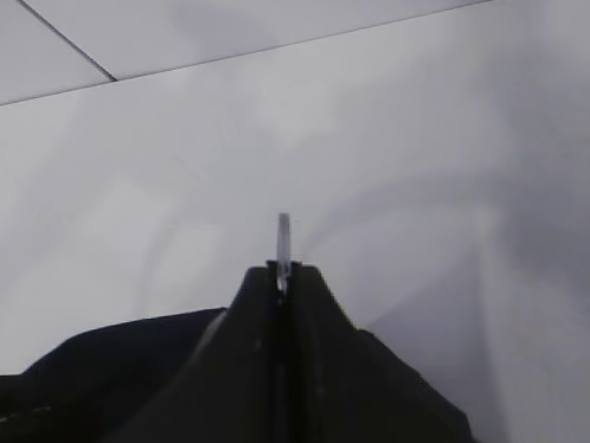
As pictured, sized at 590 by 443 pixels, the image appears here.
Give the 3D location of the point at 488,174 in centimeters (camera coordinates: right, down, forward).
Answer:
(11.6, -2.8, 35.1)

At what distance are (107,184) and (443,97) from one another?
304mm

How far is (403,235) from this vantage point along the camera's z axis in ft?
1.186

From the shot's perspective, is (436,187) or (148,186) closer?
(436,187)

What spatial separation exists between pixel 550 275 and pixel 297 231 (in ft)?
0.527

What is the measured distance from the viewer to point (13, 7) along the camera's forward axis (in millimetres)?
486

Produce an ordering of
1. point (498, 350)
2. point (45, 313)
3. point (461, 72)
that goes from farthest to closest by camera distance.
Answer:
point (45, 313) > point (461, 72) > point (498, 350)

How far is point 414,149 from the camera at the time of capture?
383mm

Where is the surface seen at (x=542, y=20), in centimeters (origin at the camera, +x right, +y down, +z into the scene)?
(16.0, -13.0, 37.4)

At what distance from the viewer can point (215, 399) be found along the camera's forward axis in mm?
74

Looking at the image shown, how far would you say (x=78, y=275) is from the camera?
0.489 meters

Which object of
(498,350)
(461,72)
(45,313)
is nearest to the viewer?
(498,350)

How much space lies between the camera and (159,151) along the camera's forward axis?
50.4 centimetres

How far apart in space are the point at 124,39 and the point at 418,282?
1.105 feet

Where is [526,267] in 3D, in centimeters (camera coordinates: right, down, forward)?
(12.5, 2.4, 31.9)

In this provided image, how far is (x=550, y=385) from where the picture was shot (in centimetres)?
29.2

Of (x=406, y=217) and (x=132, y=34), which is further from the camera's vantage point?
(x=132, y=34)

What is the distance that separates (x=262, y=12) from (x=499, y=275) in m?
0.263

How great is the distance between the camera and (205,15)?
1.497ft

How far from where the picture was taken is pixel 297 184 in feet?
1.370

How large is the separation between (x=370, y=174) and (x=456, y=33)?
0.118 meters

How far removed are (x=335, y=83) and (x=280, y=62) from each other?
0.064m
